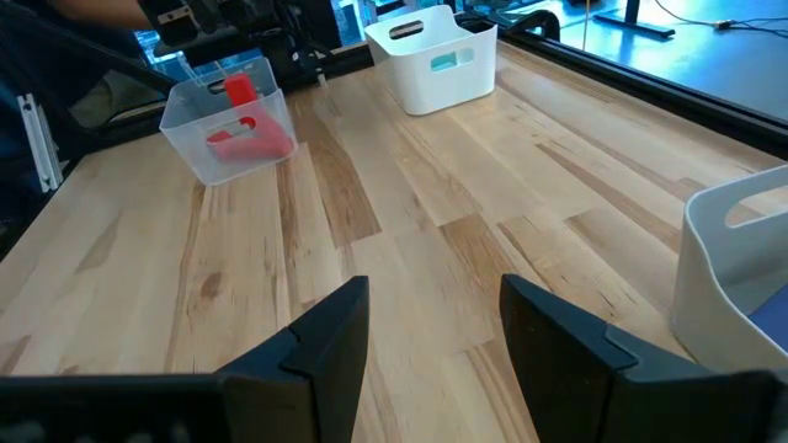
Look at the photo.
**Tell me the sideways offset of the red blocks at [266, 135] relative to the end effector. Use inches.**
left 6.8 inches

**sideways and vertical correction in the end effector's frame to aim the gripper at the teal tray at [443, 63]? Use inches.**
right 1.5 inches / up 2.7 inches

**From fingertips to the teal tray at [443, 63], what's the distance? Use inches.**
17.0 inches

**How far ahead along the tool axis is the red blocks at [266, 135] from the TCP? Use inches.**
14.9 inches

